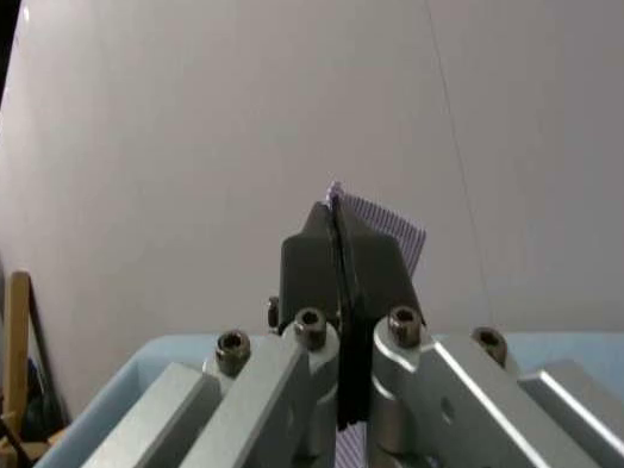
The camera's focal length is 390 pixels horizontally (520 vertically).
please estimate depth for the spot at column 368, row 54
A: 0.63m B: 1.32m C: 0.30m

A

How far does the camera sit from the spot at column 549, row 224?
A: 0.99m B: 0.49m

B

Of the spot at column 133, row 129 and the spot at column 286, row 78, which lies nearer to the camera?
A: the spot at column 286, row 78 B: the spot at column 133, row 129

A

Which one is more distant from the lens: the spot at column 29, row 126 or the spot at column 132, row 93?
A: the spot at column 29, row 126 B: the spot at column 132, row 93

A

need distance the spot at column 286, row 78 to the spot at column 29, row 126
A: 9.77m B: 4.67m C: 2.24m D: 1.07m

C

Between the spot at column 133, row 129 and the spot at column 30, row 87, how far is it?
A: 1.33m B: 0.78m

A

